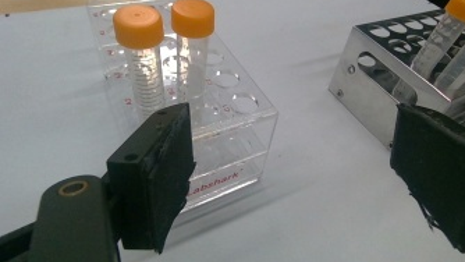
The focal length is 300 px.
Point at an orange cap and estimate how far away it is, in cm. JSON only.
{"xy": [137, 20], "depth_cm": 13.0}
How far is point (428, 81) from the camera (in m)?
0.220
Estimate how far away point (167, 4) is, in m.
0.245
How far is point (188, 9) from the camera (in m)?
0.143
